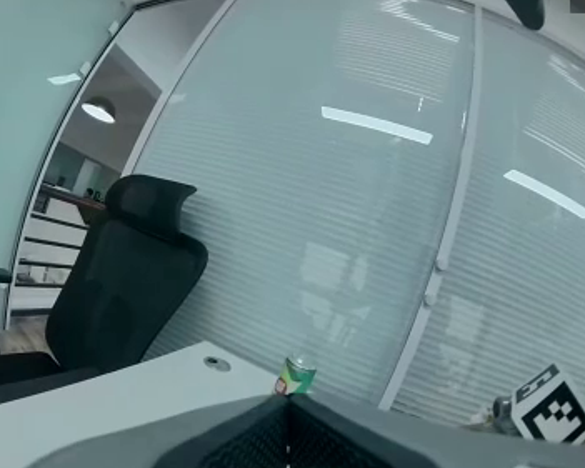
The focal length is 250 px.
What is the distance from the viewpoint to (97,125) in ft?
8.092

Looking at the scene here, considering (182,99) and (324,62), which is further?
(182,99)

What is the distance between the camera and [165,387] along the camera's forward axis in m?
0.363

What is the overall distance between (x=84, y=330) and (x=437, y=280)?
101.0cm

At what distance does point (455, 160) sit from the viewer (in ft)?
2.236

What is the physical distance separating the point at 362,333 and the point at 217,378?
0.393 m

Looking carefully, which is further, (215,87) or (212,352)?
(215,87)

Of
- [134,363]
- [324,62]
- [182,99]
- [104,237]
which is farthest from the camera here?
[182,99]

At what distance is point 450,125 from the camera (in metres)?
0.710

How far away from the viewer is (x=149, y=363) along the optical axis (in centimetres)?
41.2

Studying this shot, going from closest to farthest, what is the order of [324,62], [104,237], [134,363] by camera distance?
[134,363] → [104,237] → [324,62]

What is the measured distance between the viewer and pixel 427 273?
630 millimetres

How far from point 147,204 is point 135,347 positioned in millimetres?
407

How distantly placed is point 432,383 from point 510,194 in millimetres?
605

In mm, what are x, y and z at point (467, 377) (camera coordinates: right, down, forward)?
(489, 378, 539)

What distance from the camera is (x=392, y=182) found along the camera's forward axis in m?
0.706

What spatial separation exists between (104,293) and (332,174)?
760 mm

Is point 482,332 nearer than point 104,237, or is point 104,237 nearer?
point 482,332

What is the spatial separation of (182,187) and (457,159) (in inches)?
31.95

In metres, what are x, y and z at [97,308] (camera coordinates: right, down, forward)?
(-0.568, 0.200, 0.598)

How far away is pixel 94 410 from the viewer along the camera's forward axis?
0.231 metres

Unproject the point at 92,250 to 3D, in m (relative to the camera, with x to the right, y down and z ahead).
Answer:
(-0.652, 0.034, 0.695)

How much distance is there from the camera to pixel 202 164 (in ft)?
2.769
